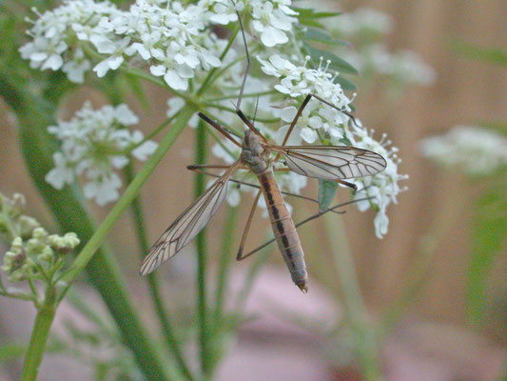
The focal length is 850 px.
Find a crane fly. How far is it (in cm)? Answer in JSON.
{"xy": [269, 188], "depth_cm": 11.6}
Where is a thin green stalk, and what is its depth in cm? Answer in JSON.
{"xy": [202, 254], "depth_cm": 12.8}
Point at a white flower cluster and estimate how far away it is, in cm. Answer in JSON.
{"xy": [335, 130], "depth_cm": 10.5}
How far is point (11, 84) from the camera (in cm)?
11.6
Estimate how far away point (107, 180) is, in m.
0.125
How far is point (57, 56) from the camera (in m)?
0.112
